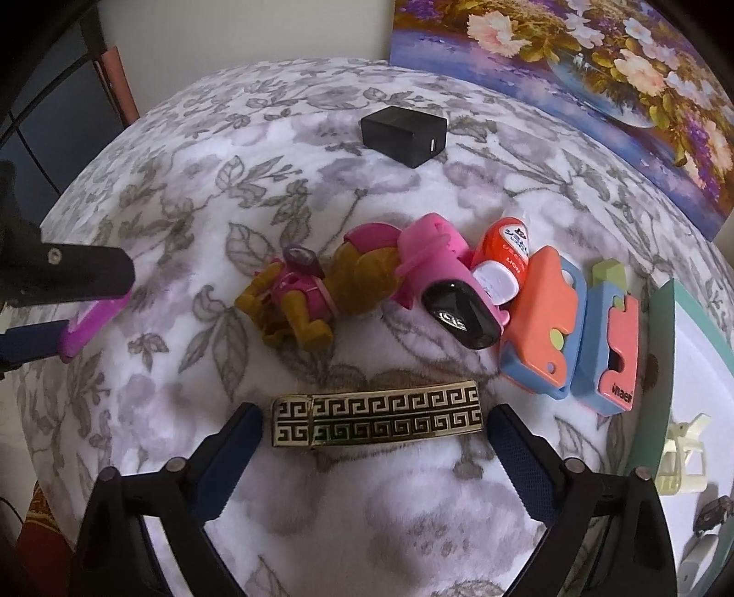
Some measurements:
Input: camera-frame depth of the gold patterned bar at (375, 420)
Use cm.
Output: 10.7 centimetres
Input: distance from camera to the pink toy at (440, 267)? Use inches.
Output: 3.1 inches
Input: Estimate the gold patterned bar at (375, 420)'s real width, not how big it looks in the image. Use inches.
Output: 0.8 inches
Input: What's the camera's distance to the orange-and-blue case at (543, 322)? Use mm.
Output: 105 millimetres
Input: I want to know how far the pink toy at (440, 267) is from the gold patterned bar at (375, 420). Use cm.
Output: 6.4 centimetres
